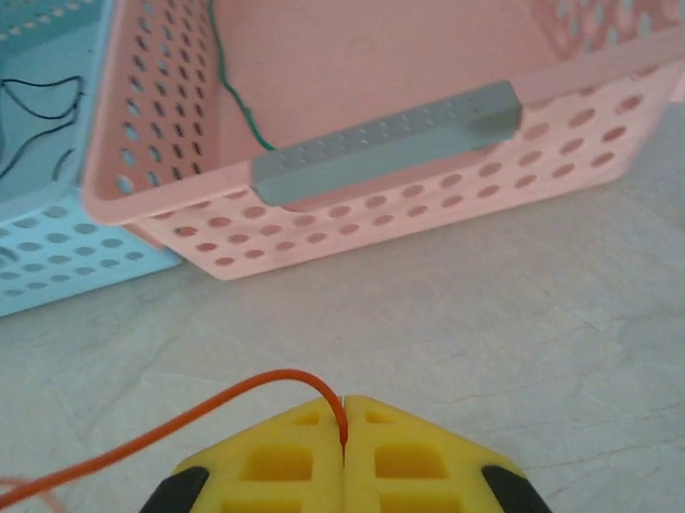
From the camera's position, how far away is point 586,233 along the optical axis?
181 millimetres

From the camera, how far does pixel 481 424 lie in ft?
0.528

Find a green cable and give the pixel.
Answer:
[224, 77]

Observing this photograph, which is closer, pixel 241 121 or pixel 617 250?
pixel 617 250

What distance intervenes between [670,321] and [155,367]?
219mm

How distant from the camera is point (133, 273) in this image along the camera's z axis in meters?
0.229

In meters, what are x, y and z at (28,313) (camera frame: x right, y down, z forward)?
(-0.183, 0.033, 0.248)

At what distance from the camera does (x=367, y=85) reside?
0.248m

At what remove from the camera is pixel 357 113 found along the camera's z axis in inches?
9.51

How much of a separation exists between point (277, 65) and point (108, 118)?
0.454ft

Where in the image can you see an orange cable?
[155,439]

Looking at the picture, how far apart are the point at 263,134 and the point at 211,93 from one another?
0.051 metres

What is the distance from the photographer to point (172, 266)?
230mm

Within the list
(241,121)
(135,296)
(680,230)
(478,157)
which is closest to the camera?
(478,157)

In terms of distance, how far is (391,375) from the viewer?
0.582 feet

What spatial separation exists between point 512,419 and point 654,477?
44 mm

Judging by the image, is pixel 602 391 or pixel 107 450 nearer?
pixel 602 391

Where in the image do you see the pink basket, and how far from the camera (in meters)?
(427, 189), 0.164 meters

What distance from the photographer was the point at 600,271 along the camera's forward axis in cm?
17.3

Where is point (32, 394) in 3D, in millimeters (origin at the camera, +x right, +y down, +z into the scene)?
(-161, 72, 222)
